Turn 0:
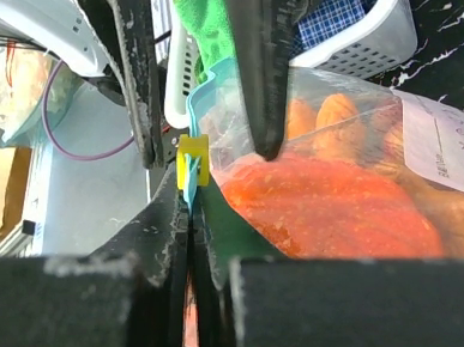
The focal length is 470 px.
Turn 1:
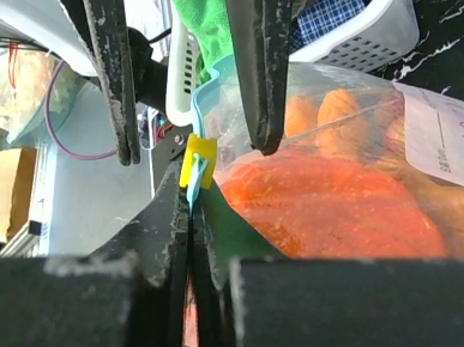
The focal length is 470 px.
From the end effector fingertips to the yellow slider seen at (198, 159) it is 1.3 inches.
